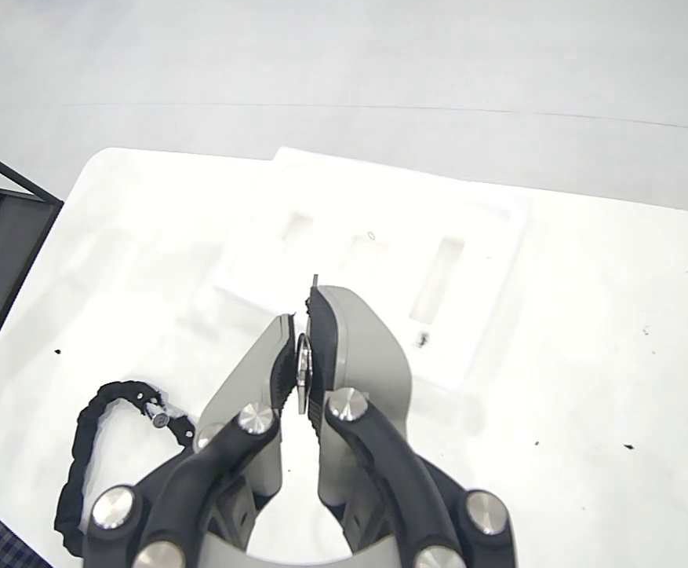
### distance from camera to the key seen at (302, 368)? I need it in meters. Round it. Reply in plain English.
0.11 m or so.

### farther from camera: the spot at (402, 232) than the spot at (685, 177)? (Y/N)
N.

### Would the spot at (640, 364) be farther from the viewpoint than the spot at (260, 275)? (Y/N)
N.

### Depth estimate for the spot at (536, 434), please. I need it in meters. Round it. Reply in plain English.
Roughly 0.34 m from the viewpoint.

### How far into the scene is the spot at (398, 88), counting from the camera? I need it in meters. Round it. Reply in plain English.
1.31 m.

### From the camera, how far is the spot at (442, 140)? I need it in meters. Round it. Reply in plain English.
Maybe 1.19 m.

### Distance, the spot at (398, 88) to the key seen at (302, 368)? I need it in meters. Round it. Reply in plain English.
My estimate is 1.39 m.

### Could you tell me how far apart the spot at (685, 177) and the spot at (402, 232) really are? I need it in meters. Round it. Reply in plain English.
Around 1.00 m.

